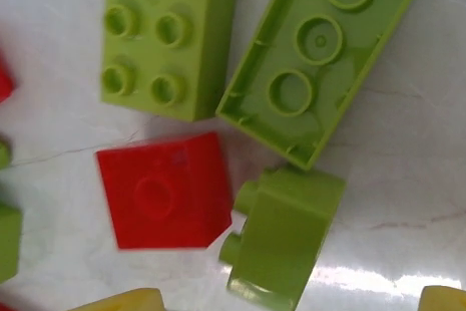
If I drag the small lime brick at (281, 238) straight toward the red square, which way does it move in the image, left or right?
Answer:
left
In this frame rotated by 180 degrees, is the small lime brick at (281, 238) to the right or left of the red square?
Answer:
left
